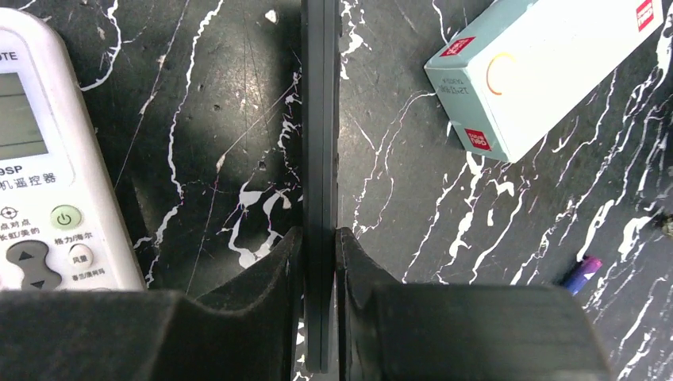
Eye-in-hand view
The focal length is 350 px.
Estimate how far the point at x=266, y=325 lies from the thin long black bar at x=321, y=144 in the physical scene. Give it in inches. around 2.6 inches
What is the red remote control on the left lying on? The remote is white, and it's on a dark marbled surface.
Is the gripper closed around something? Yes, its jaws are holding a long, narrow item.
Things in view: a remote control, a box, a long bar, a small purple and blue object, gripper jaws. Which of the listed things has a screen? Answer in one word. Remote
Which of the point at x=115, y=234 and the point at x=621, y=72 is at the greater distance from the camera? the point at x=621, y=72
